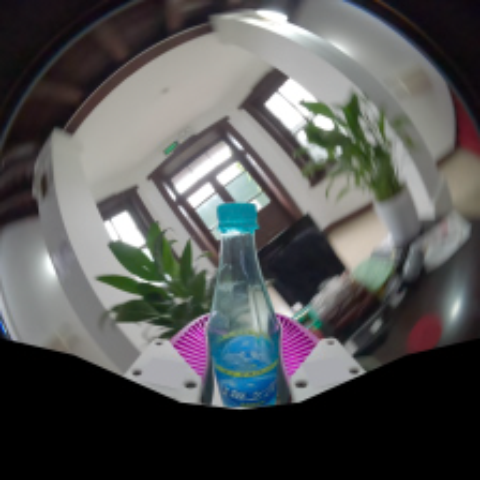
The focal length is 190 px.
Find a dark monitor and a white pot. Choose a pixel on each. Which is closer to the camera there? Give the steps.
Dark monitor: at (305, 262), depth ≈ 89.3 cm
White pot: at (395, 217), depth ≈ 41.8 cm
Compare the depths: 41.8 < 89.3
Closer: white pot
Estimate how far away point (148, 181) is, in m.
3.26
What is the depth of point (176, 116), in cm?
260.6
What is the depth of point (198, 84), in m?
2.11
